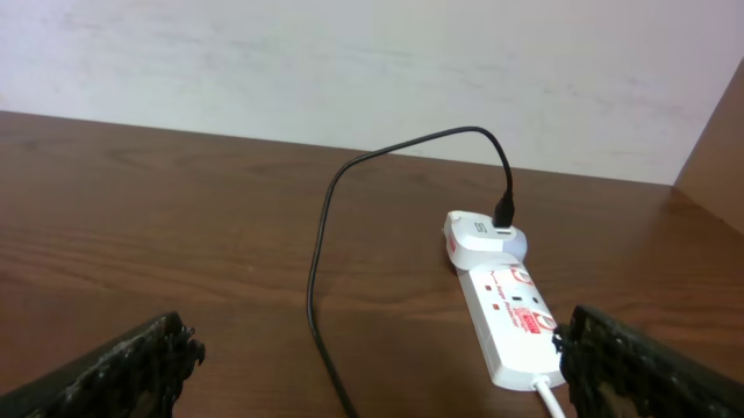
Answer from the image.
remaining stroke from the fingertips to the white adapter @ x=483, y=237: 23 centimetres.
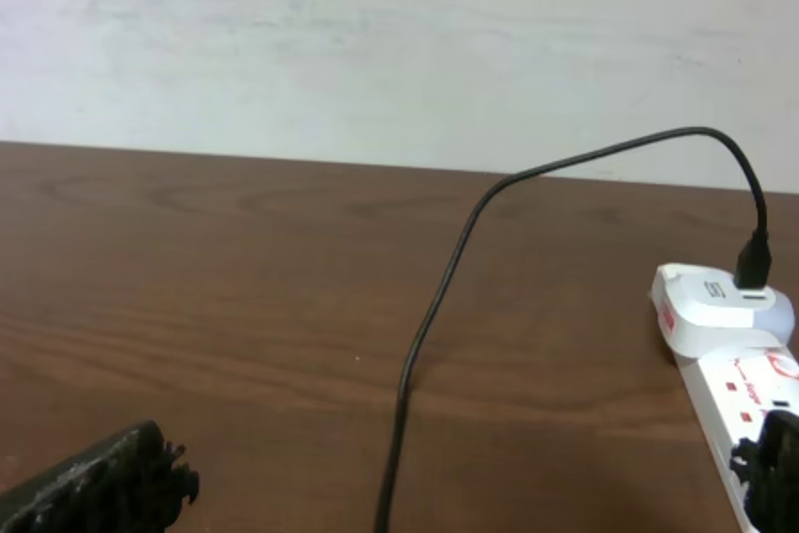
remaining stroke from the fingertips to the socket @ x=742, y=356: 20 centimetres.
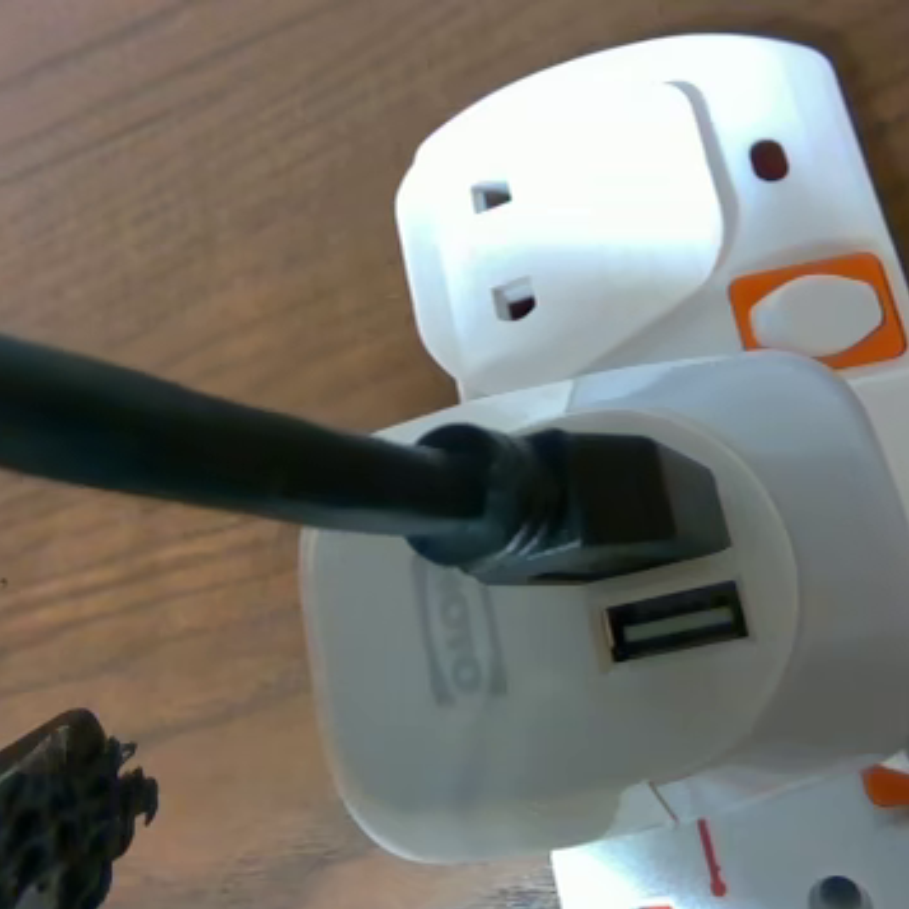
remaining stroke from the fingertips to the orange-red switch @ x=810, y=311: 4 centimetres.
